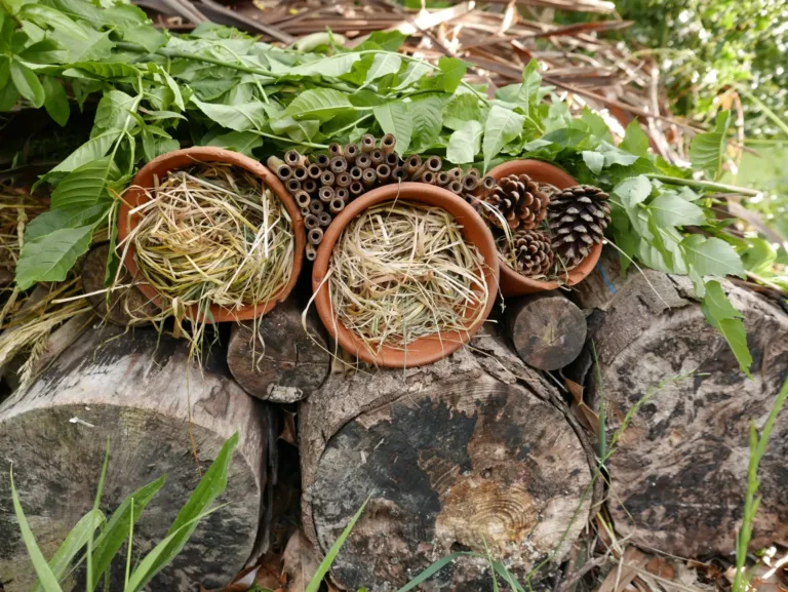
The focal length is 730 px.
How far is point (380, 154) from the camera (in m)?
0.585
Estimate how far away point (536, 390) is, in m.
0.612
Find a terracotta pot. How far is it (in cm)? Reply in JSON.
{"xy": [186, 161], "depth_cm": 57.1}
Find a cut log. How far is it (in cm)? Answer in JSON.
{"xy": [279, 355], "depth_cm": 60.6}
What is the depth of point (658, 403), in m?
0.663
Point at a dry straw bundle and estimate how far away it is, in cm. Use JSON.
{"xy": [214, 239], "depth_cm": 57.6}
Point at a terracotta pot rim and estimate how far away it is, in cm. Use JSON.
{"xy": [423, 344], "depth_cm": 60.4}
